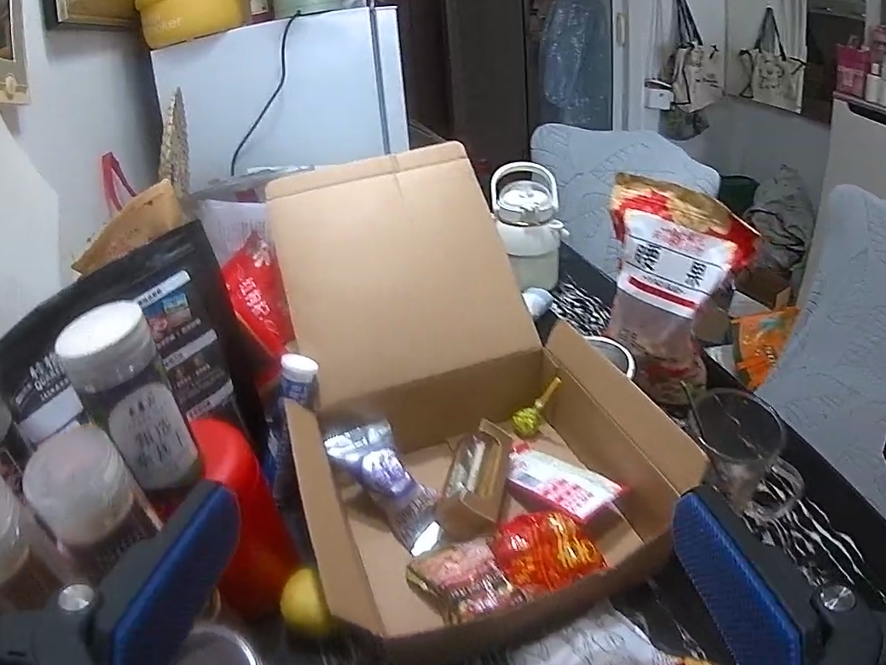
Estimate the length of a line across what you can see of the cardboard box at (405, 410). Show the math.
True size ≈ 27.5 cm
Opposite edges: (291, 439), (606, 360)
Size in pixels = sqrt((606 - 291)^2 + (439 - 360)^2) = 325 px
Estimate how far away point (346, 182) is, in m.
0.54
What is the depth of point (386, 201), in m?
0.54
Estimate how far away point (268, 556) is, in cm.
34.9
